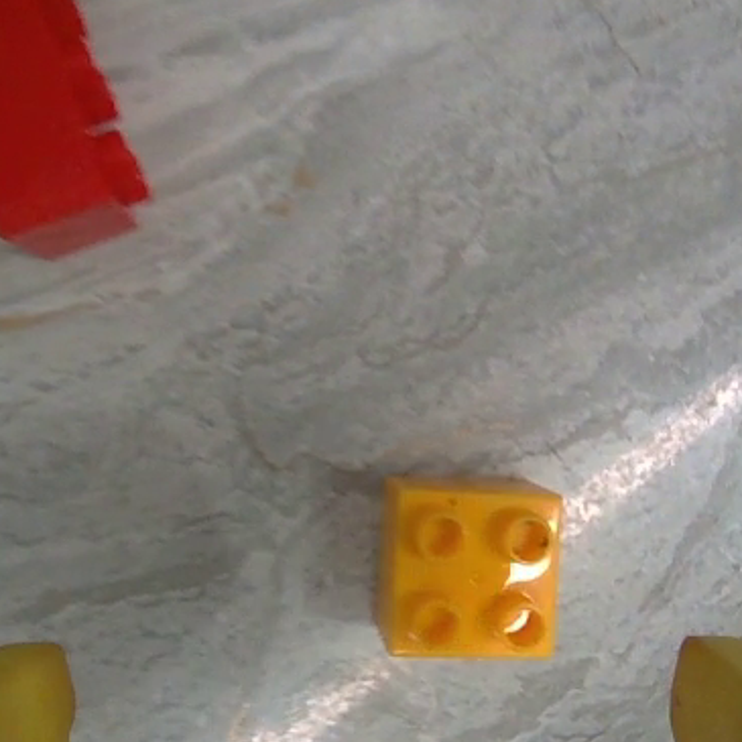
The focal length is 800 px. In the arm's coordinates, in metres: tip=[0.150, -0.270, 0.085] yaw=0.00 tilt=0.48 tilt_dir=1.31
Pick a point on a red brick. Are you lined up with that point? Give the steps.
Red brick: pixel (5, 62)
Going straight down, the gripper lands at: (322, 561)
Gap right in the image ≈ -0.052 m
Gap up in the image ≈ 0.086 m
Image right, in the arm's axes = (cos(yaw), sin(yaw)) = (cos(0.00), sin(0.00)) = (1.000, 0.000)
Image up, in the arm's axes = (-sin(yaw), cos(yaw)) = (0.000, 1.000)
Move = gap right × image right + gap up × image up = -0.052 × (1.000, 0.000) + 0.086 × (0.000, 1.000) = (-0.052, 0.086) m
New position = tip + move = (0.150, -0.270) + (-0.052, 0.086) = (0.098, -0.184) m
Length of the move = √((-0.052)² + 0.086²) = 0.100 m
Lined up (within 0.02 m)? 0.100 ≥ 0.02, so no
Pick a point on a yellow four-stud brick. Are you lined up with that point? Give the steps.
Yellow four-stud brick: pixel (470, 564)
Going straight down, the gripper lands at: (322, 561)
Gap right in the image ≈ 0.026 m
Gap up in the image ≈ 0.003 m
Image right, in the arm's axes = (cos(yaw), sin(yaw)) = (cos(0.00), sin(0.00)) = (1.000, 0.000)
Image up, in the arm's axes = (-sin(yaw), cos(yaw)) = (0.000, 1.000)
Move = gap right × image right + gap up × image up = 0.026 × (1.000, 0.000) + 0.003 × (0.000, 1.000) = (0.026, 0.003) m
New position = tip + move = (0.150, -0.270) + (0.026, 0.003) = (0.176, -0.267) m
Length of the move = √(0.026² + 0.003²) = 0.026 m
Lined up (within 0.02 m)? 0.026 ≥ 0.02, so no
